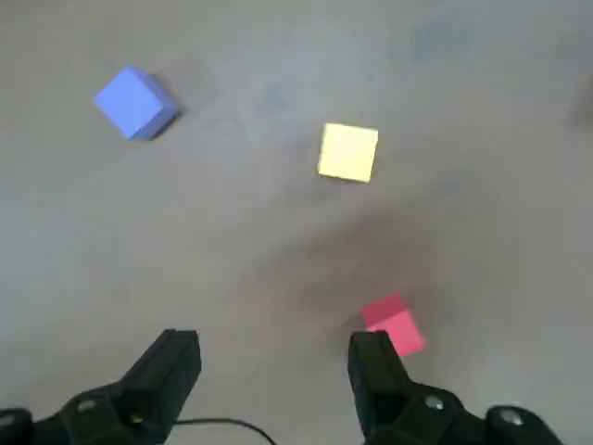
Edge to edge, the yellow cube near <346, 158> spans 6.3 cm.
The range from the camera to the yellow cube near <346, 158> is 42.8 cm.
